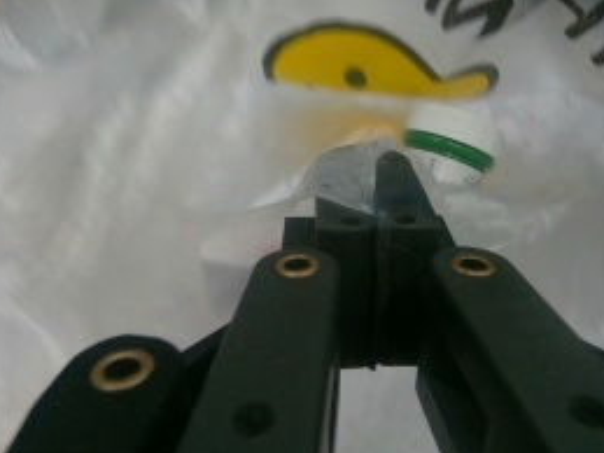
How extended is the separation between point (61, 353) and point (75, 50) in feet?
0.63

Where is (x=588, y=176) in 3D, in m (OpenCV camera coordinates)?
(0.142, -0.025, 0.240)

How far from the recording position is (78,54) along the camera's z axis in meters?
0.30

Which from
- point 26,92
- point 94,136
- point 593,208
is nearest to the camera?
point 593,208

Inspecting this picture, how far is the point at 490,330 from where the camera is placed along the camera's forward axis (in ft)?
0.21

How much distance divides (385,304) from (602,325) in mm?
151

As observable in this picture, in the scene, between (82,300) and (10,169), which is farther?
(10,169)

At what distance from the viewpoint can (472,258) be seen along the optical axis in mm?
81

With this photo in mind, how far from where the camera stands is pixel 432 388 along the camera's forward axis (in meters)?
0.09

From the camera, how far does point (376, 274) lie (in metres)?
0.09

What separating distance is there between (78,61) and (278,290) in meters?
0.27

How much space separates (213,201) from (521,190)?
14.5 cm

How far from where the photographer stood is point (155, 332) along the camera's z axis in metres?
0.19

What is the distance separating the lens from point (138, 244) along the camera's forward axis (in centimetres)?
21.5

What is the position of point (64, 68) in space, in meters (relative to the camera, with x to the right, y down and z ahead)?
(-0.133, -0.089, 0.290)

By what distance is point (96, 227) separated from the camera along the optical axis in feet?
0.72

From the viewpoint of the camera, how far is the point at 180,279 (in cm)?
20.4

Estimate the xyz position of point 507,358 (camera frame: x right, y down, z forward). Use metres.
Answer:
(0.024, 0.016, 0.059)

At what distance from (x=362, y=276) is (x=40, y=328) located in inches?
5.77

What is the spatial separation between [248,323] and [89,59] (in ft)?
0.90

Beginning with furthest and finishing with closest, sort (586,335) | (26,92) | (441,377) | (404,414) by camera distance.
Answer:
(26,92), (586,335), (404,414), (441,377)

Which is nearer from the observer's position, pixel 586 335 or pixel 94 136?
pixel 586 335
